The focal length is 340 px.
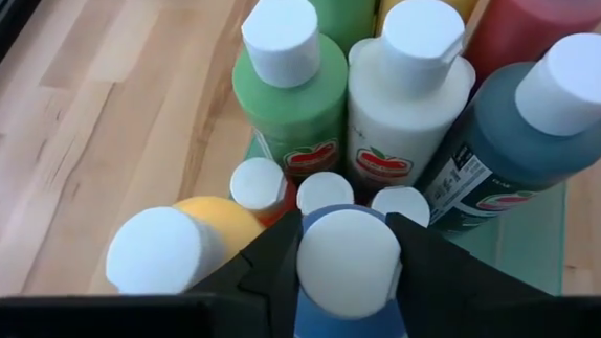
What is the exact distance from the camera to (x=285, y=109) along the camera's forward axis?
0.446 ft

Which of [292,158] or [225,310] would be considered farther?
[292,158]

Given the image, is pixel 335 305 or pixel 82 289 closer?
pixel 335 305

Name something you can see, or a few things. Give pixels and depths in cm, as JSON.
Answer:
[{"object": "green bottle", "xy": [289, 90], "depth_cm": 13.3}, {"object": "dark grey bottle", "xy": [525, 132], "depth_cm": 11.8}, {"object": "blue bottle", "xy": [348, 288], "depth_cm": 8.2}, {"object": "white bottle", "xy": [410, 99], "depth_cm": 12.7}]

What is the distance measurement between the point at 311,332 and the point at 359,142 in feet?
0.28

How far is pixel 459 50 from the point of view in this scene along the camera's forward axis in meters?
0.11

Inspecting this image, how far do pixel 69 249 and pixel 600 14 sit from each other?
358 mm

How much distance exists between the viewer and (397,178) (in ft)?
0.57

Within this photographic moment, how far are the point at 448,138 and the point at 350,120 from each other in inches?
1.85

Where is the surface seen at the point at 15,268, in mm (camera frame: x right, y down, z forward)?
(-218, 76, 266)

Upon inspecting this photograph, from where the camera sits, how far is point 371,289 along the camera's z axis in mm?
81

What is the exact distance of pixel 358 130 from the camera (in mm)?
150

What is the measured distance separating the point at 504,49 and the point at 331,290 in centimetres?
15.4

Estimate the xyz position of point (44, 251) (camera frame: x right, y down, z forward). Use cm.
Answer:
(-19.9, 6.4, 26.9)

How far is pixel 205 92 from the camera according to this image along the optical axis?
309 mm

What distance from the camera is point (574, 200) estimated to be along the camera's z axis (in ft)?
0.79

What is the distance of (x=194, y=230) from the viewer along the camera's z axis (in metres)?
0.09

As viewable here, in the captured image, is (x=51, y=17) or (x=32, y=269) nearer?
(x=32, y=269)
